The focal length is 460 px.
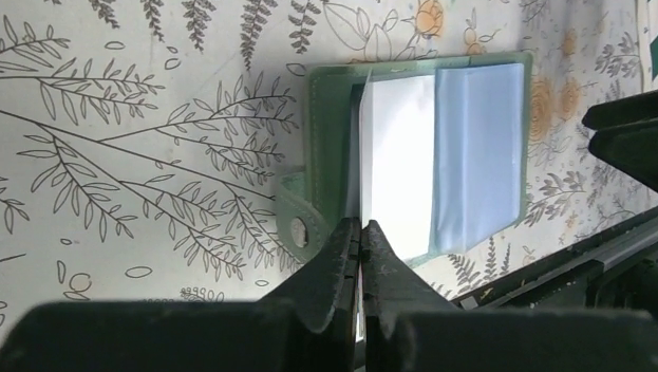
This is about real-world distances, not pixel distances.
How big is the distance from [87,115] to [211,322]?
0.401 feet

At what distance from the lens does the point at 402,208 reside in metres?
0.21

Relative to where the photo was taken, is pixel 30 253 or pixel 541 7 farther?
pixel 541 7

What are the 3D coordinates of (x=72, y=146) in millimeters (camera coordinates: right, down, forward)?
(-73, -11, 135)

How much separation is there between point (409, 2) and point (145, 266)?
15.1 cm

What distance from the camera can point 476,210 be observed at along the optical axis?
24.2cm

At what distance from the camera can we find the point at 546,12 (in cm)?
26.4

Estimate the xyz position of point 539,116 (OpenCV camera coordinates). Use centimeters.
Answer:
(13.6, -4.5, 28.1)

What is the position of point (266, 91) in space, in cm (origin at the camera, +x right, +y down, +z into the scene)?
(-2.2, -3.5, 16.7)

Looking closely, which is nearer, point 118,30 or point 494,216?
point 118,30

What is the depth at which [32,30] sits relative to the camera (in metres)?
0.12

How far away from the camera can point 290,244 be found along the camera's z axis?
17.8 cm

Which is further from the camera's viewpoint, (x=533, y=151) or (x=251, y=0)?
(x=533, y=151)

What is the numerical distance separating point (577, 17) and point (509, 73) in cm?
9.6

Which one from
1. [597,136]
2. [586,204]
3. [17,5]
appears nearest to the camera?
[17,5]

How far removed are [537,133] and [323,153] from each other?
6.94 inches

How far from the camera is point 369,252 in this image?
11.0 centimetres

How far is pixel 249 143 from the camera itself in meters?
0.17

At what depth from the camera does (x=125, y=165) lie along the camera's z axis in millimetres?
145

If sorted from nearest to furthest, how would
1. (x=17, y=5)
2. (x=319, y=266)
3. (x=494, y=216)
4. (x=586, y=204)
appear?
(x=319, y=266), (x=17, y=5), (x=494, y=216), (x=586, y=204)

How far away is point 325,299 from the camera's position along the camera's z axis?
0.08 m

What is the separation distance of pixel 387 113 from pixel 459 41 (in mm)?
65

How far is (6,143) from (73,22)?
0.121 ft
